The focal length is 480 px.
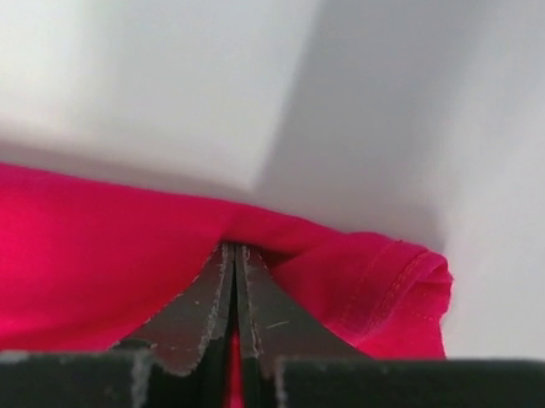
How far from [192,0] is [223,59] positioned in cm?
1.5

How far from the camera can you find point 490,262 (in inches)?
5.37

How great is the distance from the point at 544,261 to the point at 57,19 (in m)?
0.143

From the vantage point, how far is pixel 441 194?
13.1 centimetres

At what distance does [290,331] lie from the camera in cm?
8.4

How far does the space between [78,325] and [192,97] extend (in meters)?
0.084

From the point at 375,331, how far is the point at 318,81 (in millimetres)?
70

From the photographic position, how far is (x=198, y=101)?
126mm

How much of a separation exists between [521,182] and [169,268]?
0.325 ft

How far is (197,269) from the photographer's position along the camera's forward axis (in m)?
0.144

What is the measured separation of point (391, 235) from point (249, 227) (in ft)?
0.131

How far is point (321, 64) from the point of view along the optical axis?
0.120 m

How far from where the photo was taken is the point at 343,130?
12.6 cm

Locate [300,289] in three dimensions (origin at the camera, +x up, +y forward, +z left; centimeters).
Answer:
(-2.4, 13.4, -0.8)

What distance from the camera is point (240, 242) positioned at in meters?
0.142

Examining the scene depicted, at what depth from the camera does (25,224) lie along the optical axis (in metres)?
0.140

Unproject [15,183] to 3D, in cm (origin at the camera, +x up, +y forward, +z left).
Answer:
(0.6, 13.8, 7.6)

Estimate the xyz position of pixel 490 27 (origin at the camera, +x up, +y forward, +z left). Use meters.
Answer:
(0.039, 0.114, -0.048)
